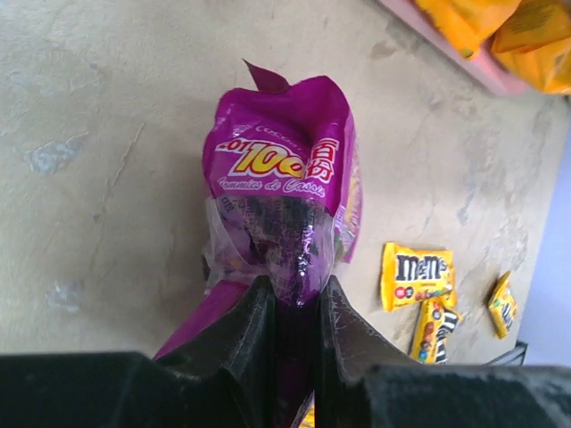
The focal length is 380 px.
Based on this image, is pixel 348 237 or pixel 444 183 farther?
pixel 444 183

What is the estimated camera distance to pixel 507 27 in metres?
0.332

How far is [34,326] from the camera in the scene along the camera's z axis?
19.6 cm

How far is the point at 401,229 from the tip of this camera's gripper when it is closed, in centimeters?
25.3

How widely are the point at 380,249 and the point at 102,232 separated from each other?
0.799 feet

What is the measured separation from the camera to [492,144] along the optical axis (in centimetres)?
47.1

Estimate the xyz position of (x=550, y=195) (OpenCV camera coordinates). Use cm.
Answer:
(49.2, -3.4, 66.4)

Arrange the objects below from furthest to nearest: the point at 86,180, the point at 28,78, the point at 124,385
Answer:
the point at 86,180 → the point at 28,78 → the point at 124,385

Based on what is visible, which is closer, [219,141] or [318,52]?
[219,141]

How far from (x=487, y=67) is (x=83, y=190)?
0.367m

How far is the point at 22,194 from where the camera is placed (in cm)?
18.3

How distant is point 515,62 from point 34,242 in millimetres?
397

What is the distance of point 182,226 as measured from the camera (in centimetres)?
23.2

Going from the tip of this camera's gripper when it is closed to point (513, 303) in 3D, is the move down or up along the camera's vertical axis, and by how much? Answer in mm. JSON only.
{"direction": "down", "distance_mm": 121}

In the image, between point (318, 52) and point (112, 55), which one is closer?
point (112, 55)

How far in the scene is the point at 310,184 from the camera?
0.123 m

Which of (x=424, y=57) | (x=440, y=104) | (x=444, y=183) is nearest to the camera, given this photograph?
(x=424, y=57)

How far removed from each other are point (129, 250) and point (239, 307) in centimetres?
13.3

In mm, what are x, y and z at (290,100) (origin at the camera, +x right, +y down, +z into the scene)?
(2, -41, 141)

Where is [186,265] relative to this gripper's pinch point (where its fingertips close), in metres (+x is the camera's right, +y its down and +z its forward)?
(-0.066, 0.005, 0.091)

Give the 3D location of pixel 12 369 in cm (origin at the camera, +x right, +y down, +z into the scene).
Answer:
(-2.3, 1.3, 3.5)

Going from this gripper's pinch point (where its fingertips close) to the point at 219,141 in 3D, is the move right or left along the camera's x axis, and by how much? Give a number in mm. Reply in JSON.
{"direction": "left", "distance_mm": 30}

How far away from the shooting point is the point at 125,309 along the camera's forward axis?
0.727 feet

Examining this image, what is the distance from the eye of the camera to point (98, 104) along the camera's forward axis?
0.634 feet

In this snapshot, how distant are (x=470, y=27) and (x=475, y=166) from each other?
8.42 inches

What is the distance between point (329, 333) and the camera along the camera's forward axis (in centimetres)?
8.5

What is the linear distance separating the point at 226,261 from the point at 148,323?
11.4 centimetres
